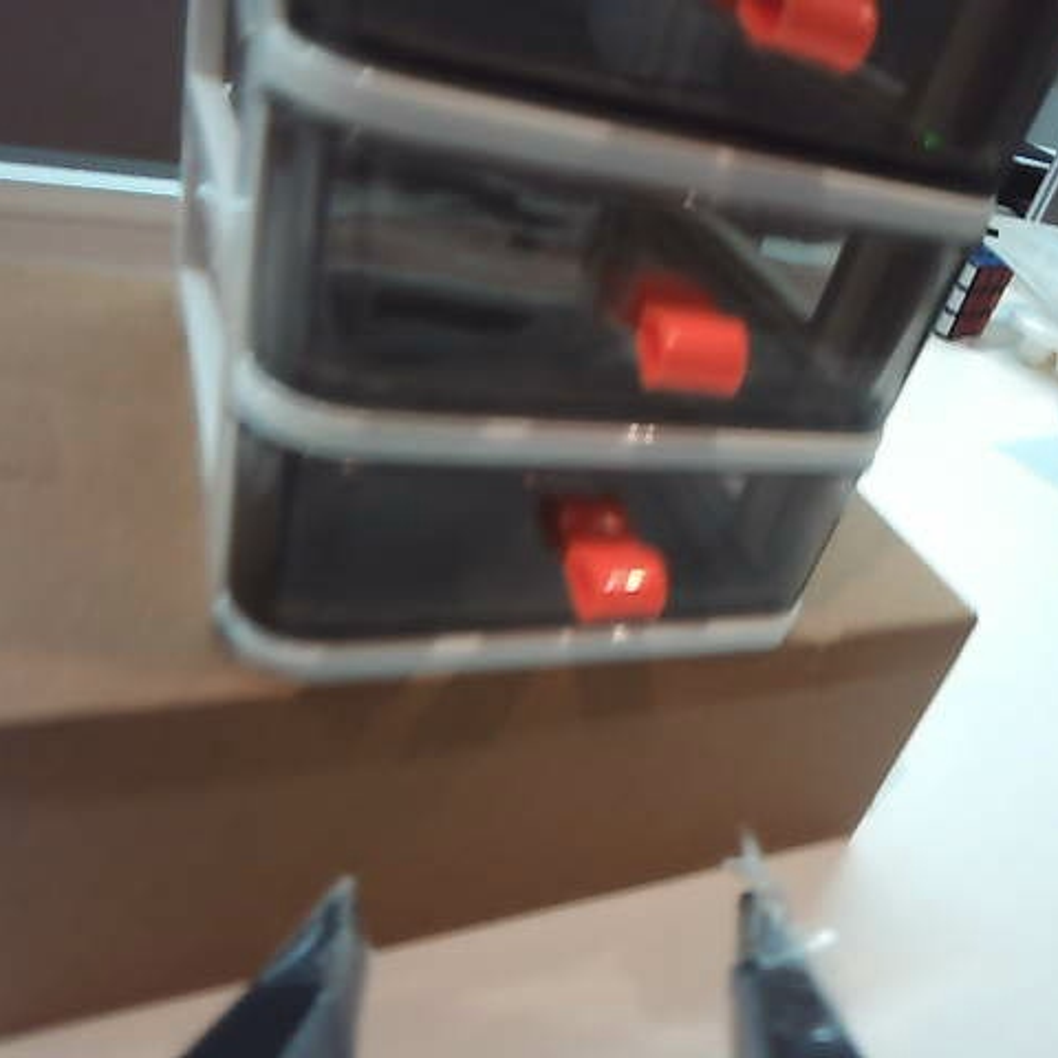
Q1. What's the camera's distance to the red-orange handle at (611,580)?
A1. 7.5 inches.

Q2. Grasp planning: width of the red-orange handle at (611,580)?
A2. 0.8 inches.

